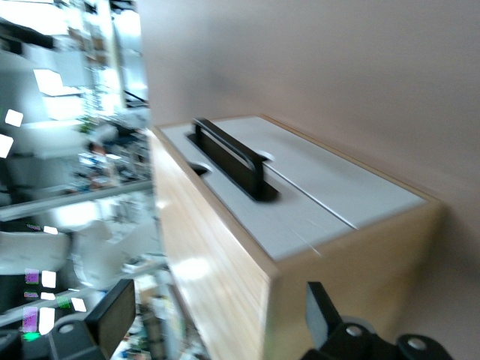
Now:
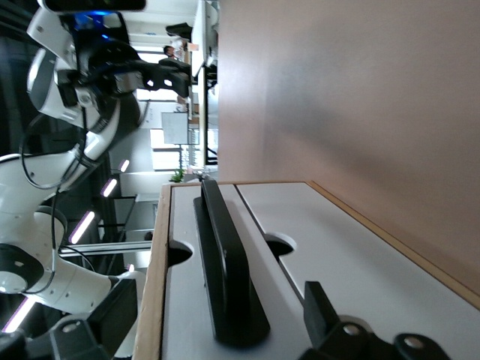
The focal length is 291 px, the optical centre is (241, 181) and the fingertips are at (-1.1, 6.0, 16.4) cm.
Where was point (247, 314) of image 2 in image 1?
[264, 188]
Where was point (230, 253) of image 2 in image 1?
[253, 158]
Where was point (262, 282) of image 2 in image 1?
[265, 176]
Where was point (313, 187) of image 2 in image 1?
[264, 118]
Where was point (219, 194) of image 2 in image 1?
[215, 126]
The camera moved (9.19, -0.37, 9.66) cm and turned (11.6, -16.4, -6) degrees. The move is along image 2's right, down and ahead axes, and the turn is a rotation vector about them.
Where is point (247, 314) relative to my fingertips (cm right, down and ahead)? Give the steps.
In image 1: (264, 188)
Lens distortion: small
Without the rotation = (264, 188) rotated by (-11.6, 16.4, 6) degrees = (350, 258)
Disparity in x = 350 - 247 = 103 px
Pixels from centre = 350 - 241 = 109 px
Depth = (focal length * move right - pixels from centre * move ahead) / disparity = (291 * 9.19 - 109 * 9.66) / 103 = (2674.29 - 1052.94) / 103 = 1621.35 / 103 = 15.7 cm
Right of the camera = (x - centre x) * depth / focal length = (247 - 241) * 15.7 / 291 = 0.3 cm
Down from the camera = (y - centre y) * depth / focal length = (314 - 181) * 15.7 / 291 = 7.2 cm
From the fingertips = (right, down, depth) - fingertips = (0.3, 7.2, 15.7) - (-1.1, 6.0, 16.4) = (1.4, 1.2, -0.7) cm
Between the fingers? maybe
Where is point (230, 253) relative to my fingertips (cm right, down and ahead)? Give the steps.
In image 1: (253, 158)
Lens distortion: small
Without the rotation = (253, 158) rotated by (-11.6, 16.4, 6) degrees = (340, 224)
Disparity in x = 340 - 230 = 110 px
Pixels from centre = 340 - 241 = 99 px
Depth = (focal length * move right - pixels from centre * move ahead) / disparity = (291 * 9.19 - 99 * 9.66) / 110 = (2674.29 - 956.34) / 110 = 1717.95 / 110 = 15.6 cm
Right of the camera = (x - centre x) * depth / focal length = (230 - 241) * 15.6 / 291 = -0.6 cm
Down from the camera = (y - centre y) * depth / focal length = (253 - 181) * 15.6 / 291 = 3.9 cm
From the fingertips = (right, down, depth) - fingertips = (-0.6, 3.9, 15.6) - (-1.1, 6.0, 16.4) = (0.5, -2.1, -0.8) cm
Between the fingers? no
